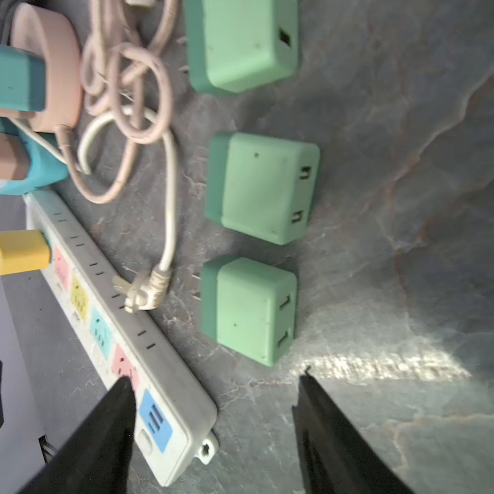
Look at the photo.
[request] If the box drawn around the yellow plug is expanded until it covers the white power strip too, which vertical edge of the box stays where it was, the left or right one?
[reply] left
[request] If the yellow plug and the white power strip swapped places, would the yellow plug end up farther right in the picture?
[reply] yes
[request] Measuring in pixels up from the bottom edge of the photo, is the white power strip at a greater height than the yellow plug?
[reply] no
